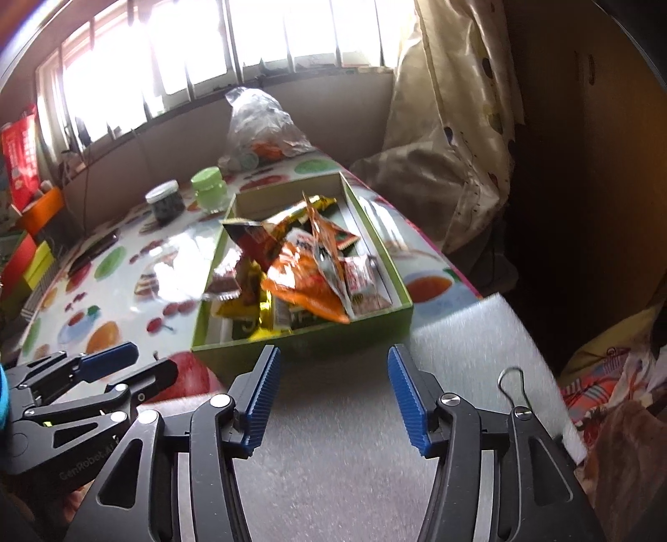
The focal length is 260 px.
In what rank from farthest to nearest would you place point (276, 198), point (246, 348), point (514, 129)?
point (514, 129)
point (276, 198)
point (246, 348)

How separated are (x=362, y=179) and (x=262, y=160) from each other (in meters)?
0.281

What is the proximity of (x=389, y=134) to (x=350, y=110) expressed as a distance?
13.4 cm

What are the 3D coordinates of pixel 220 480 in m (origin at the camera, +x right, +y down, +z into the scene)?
(-0.027, 0.048, 0.044)

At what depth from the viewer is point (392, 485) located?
101mm

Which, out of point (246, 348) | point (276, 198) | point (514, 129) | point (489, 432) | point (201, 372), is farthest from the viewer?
point (514, 129)

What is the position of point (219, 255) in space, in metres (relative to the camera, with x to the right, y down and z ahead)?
(-0.109, -0.027, 0.231)

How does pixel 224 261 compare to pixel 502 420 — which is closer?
pixel 502 420

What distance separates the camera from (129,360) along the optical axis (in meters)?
0.145

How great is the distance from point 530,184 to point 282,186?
2.204 ft

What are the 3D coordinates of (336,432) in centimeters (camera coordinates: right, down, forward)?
(0.2, 8.5, 12.9)

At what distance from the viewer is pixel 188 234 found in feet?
1.123

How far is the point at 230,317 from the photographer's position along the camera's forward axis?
18.8 centimetres

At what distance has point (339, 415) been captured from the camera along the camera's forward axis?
0.137m

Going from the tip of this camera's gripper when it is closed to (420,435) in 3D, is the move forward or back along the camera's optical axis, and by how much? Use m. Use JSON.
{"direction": "back", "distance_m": 0.061}

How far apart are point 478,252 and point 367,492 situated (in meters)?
0.645

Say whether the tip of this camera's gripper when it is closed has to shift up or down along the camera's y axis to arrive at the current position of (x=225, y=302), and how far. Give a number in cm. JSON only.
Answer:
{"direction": "up", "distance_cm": 2.2}

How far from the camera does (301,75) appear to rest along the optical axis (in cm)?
52.4

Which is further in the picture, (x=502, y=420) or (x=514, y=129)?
(x=514, y=129)

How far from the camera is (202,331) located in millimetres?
169

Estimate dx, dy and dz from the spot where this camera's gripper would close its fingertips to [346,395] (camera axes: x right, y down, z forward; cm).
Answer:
(0.7, 3.2, 1.7)

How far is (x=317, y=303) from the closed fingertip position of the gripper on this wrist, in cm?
3.5

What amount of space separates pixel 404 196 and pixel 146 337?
598 mm

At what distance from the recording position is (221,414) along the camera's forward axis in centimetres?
7.0

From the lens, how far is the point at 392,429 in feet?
0.412

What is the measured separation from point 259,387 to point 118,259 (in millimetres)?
439

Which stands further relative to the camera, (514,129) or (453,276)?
(514,129)
